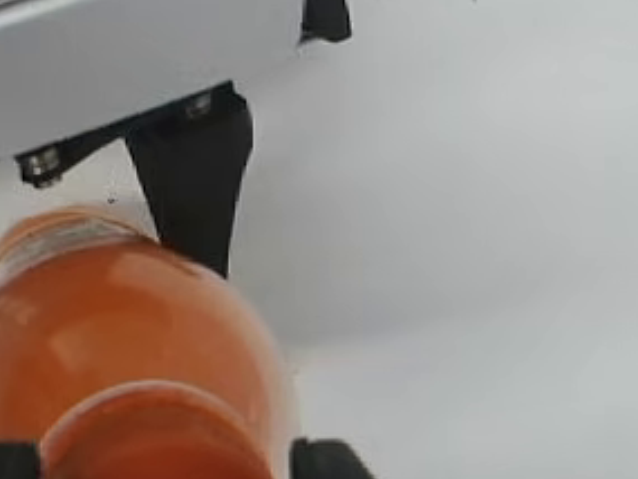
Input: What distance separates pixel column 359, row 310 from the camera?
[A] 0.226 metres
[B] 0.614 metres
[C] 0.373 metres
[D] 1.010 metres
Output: C
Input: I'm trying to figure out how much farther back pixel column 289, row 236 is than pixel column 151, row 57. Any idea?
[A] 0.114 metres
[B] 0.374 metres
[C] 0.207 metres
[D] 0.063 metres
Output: C
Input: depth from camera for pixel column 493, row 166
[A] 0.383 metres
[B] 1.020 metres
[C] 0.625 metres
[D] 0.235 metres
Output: A
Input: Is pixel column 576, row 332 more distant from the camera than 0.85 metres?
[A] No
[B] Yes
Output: A
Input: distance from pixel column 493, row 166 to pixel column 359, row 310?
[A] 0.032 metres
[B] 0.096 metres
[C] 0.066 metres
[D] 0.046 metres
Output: C
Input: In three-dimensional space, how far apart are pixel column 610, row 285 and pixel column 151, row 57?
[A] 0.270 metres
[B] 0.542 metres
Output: A
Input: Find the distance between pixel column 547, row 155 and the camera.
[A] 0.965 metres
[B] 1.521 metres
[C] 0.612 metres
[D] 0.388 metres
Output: D
